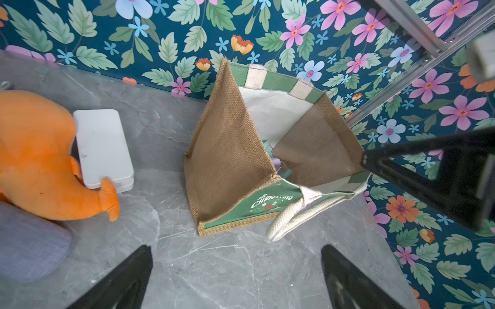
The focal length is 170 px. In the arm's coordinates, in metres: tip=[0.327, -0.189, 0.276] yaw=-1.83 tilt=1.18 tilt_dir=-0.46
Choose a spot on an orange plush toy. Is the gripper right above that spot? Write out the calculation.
Orange plush toy: pixel (40, 186)
Where the gripper would land: (167, 284)
Offset right in the image: about -0.193 m
Offset up in the image: about 0.093 m
Image right, in the arm's axes = (cos(yaw), sin(yaw)) = (cos(-1.83), sin(-1.83)) = (-0.256, -0.967)
Image up, in the arm's axes = (-sin(yaw), cos(yaw)) = (0.967, -0.256)
Move = offset right * image right + offset up * image up = -0.193 * (-0.256, -0.967) + 0.093 * (0.967, -0.256) = (0.139, 0.163) m
New position = tip + move = (0.327, -0.189) + (0.139, 0.163) = (0.466, -0.026) m
Length of the move = sqrt(0.139^2 + 0.163^2) = 0.214 m
Lined up (within 0.02 m)? 0.214 >= 0.02, so no
